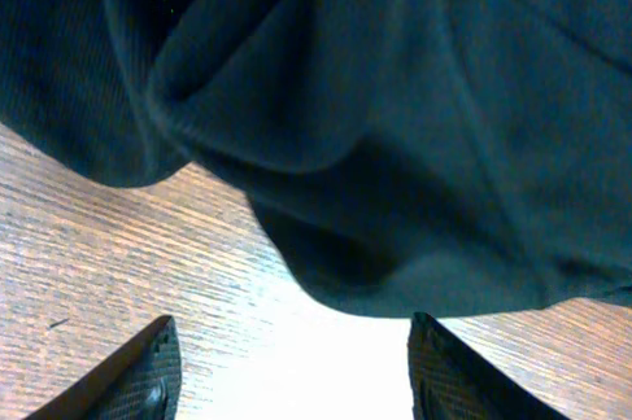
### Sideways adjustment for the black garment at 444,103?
About 0.044 meters to the right.

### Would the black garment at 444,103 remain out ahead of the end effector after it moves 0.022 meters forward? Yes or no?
yes

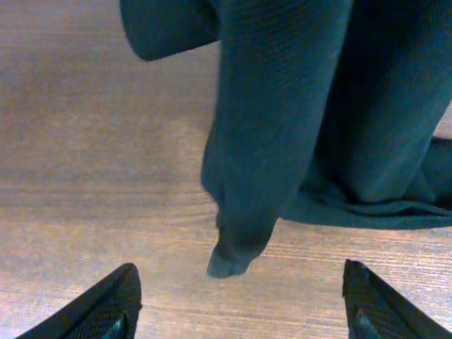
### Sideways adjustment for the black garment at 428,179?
About 0.153 meters to the right.

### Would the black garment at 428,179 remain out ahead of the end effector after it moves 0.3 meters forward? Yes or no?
no

